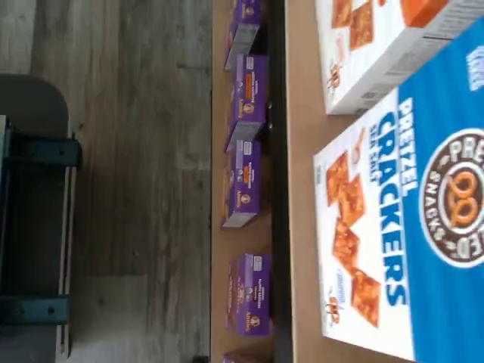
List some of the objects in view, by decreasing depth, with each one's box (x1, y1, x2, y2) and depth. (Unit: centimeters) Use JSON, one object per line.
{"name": "purple snack box", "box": [225, 0, 262, 70], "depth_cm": 90.1}
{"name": "purple snack box", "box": [225, 54, 267, 151], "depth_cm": 85.8}
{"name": "purple snack box", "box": [222, 141, 261, 228], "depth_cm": 83.0}
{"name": "purple snack box", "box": [227, 253, 271, 337], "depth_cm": 77.5}
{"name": "white orange cracker box", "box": [315, 0, 484, 115], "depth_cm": 30.3}
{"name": "blue pretzel cracker box", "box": [314, 18, 484, 363], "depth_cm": 23.5}

